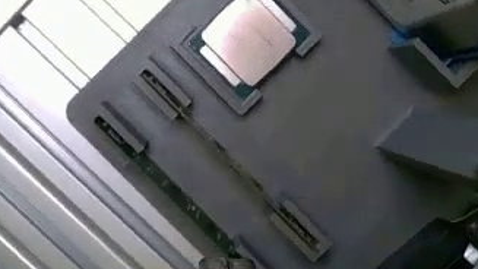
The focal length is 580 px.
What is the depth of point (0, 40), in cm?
34.5
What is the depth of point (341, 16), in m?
0.331
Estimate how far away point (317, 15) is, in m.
0.331
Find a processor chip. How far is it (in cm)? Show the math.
Location: (247, 40)
Opposite edges: (218, 70), (280, 8)
Span in the image = √((280 - 218)² + (70 - 8)²) = 88 px
True span ≈ 4.9 cm
Depth = focal length · true span / span in the image = 580 · 4.9 / 88 = 32.3 cm
